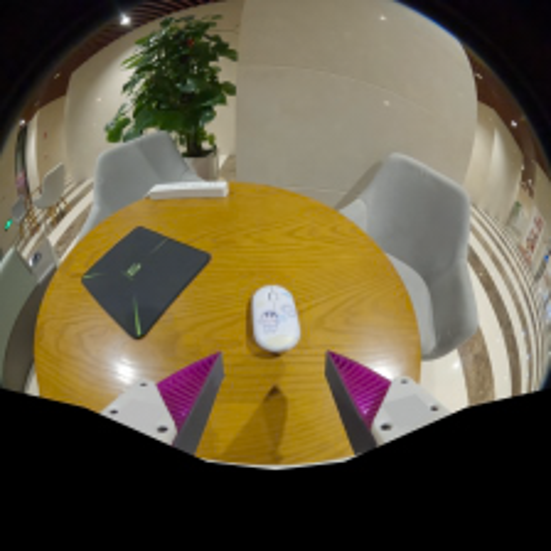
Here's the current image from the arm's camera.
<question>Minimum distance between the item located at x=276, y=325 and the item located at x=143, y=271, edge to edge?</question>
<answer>0.119 metres</answer>
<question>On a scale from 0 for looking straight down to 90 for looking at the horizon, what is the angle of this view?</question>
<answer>43°</answer>
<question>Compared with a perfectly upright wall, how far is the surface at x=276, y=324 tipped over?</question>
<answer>89°</answer>
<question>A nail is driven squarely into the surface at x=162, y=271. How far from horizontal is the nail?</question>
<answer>89°</answer>
